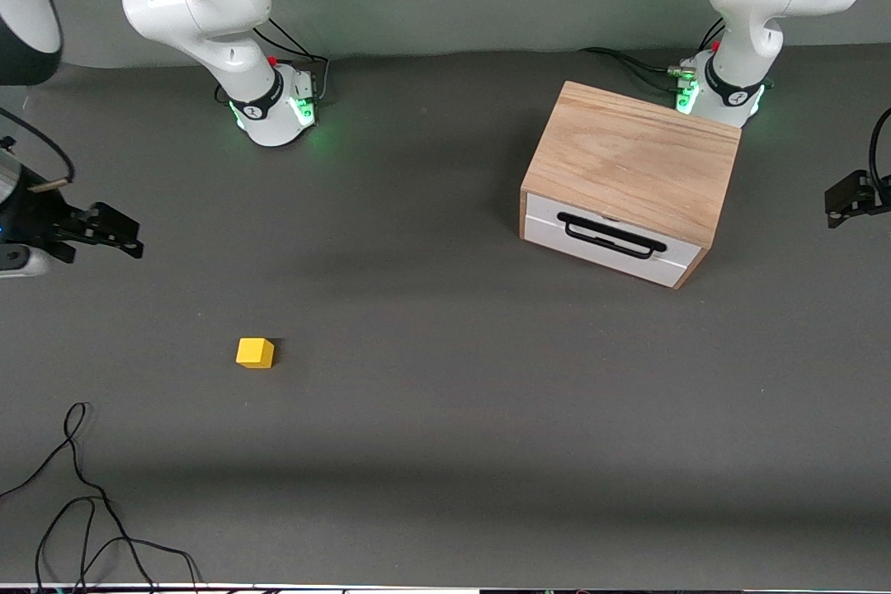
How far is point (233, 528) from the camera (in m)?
0.974
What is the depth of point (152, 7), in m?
0.922
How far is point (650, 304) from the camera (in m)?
1.091
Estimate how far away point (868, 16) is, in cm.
124.7
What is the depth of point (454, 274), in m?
1.134
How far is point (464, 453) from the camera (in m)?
1.008
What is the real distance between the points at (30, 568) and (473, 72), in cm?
134.4
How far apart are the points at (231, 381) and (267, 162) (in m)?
0.517
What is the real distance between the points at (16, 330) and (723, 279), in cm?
147.9
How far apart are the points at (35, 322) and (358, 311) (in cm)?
69.3
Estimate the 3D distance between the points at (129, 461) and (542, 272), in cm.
88.2
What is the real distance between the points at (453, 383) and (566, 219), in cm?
38.1
